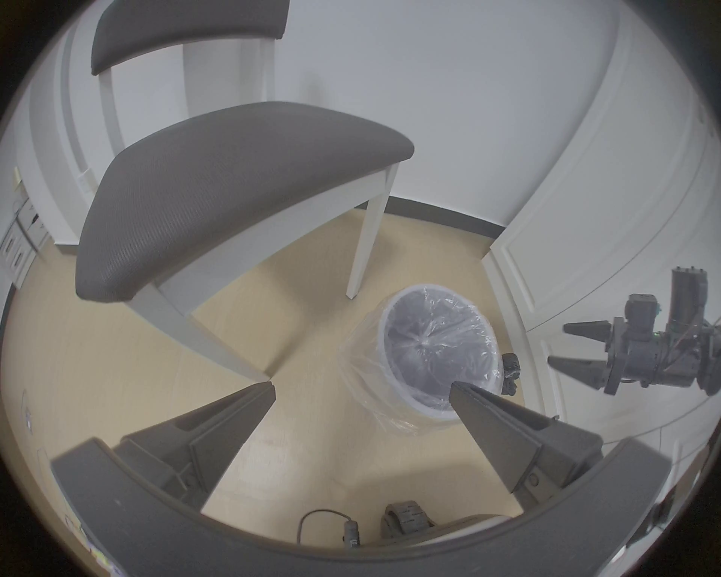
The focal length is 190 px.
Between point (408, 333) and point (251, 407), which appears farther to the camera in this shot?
point (408, 333)

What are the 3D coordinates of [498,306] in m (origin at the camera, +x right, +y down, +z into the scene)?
(0.561, 0.072, 0.690)

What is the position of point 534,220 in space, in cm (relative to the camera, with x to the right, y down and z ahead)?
(60.7, -23.9, 51.3)

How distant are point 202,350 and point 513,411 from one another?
260mm

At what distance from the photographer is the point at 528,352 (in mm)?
510

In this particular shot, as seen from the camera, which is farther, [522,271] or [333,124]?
[522,271]

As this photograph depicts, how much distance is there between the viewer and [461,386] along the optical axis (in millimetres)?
82

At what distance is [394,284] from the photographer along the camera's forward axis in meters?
0.65

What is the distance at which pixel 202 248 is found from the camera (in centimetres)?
9.5

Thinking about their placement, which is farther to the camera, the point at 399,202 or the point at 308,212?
the point at 399,202

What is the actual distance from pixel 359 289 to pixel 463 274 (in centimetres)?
45.3

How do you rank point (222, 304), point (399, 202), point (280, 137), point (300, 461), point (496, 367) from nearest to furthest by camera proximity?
1. point (280, 137)
2. point (496, 367)
3. point (300, 461)
4. point (222, 304)
5. point (399, 202)

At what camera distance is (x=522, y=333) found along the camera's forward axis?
0.55 m

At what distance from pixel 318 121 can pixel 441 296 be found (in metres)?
0.34

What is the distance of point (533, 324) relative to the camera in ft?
1.67

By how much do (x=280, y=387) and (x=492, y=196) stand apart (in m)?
1.10

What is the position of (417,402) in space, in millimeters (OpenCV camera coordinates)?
(77, 156, 236)

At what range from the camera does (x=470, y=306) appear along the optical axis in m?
0.34

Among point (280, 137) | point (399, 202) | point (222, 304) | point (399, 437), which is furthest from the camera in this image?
point (399, 202)

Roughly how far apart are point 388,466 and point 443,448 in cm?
15.4

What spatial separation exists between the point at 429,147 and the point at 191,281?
803 millimetres

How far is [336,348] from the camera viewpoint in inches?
19.40

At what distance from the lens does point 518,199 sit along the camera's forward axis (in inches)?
28.86
